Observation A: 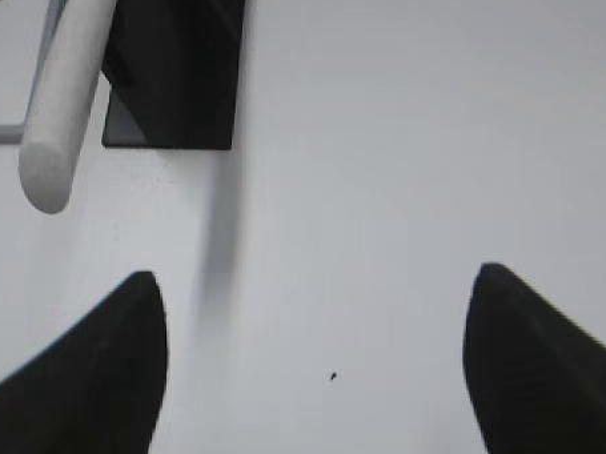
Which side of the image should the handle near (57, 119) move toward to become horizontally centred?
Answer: Right
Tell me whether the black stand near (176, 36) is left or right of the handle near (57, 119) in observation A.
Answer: Right
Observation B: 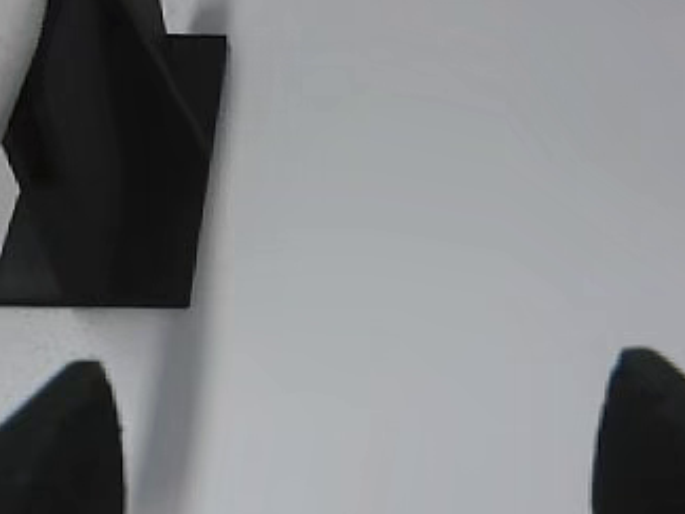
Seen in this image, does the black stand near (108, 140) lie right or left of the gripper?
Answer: Left
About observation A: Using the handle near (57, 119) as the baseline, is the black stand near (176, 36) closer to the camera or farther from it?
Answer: Farther
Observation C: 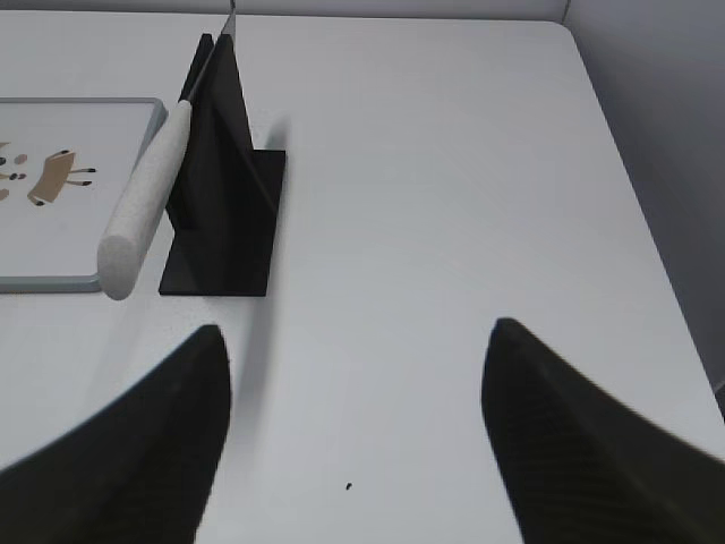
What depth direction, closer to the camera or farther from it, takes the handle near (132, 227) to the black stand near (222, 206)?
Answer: Farther
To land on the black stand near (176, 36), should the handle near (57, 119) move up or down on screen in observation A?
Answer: Up
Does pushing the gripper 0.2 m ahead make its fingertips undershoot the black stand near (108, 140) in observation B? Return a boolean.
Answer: True
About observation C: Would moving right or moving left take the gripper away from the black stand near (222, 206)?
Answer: Right
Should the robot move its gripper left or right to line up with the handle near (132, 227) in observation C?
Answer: Left
